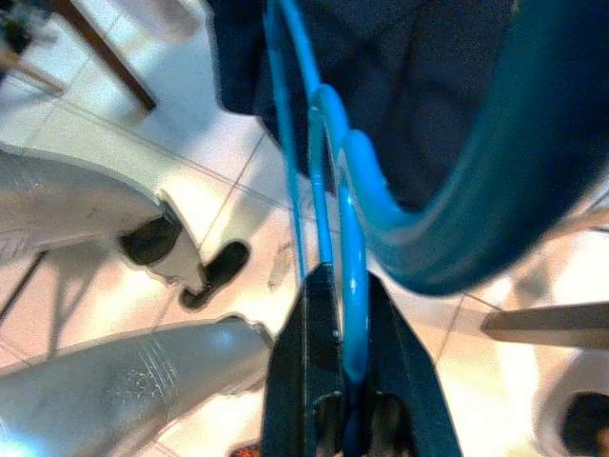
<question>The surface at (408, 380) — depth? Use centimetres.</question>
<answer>6.8 centimetres</answer>
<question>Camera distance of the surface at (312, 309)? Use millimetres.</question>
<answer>84 millimetres</answer>
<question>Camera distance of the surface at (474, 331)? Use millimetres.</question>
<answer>742 millimetres</answer>
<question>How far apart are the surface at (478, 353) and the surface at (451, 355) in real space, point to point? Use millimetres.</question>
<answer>49 millimetres</answer>
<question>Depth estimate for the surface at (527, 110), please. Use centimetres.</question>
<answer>6.2 centimetres</answer>
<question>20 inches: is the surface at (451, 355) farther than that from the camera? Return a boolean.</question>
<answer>True</answer>
